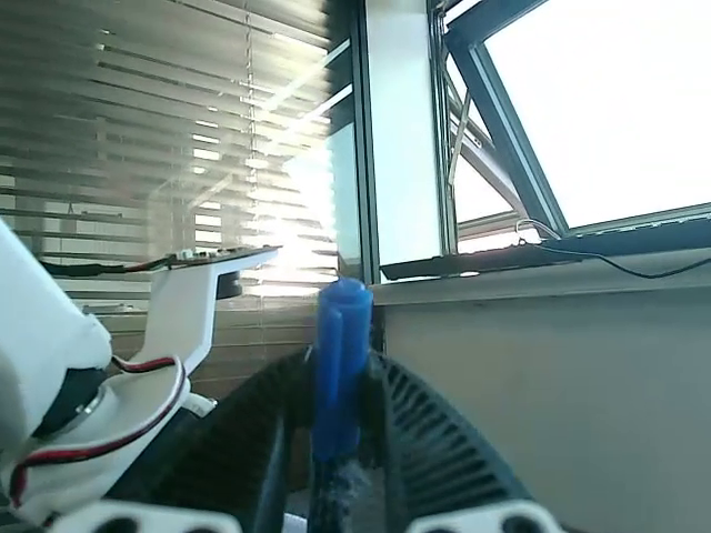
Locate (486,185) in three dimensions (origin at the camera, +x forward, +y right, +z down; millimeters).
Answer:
(1092, 255, -177)

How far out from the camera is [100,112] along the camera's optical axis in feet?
2.04

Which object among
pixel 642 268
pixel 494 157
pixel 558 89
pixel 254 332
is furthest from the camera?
pixel 494 157

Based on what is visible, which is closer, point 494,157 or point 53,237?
point 53,237

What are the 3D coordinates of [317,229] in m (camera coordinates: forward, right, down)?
(0.768, -0.080, -0.058)

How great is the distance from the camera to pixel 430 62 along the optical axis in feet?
3.03

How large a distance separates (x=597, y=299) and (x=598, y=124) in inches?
18.14

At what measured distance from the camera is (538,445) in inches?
22.33

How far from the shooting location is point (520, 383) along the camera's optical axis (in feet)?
1.91

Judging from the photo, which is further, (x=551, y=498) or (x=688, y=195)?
(x=688, y=195)

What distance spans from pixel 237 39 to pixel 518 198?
24.28 inches

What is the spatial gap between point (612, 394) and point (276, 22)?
2.256ft

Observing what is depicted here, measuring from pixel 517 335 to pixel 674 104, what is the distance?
1.469 feet

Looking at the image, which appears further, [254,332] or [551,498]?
[254,332]

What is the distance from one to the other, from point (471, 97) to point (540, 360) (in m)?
0.59

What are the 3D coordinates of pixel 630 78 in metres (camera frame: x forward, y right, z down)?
(0.779, 0.405, -0.293)

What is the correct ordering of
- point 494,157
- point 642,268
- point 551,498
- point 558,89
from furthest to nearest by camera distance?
point 494,157 > point 558,89 > point 551,498 > point 642,268

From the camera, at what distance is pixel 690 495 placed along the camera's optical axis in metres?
0.44

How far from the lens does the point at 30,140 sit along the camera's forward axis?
576 millimetres

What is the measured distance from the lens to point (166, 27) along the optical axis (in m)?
0.68

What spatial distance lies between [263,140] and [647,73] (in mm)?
584

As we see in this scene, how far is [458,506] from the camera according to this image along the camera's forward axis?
79 mm

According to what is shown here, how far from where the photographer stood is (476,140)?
1016 millimetres
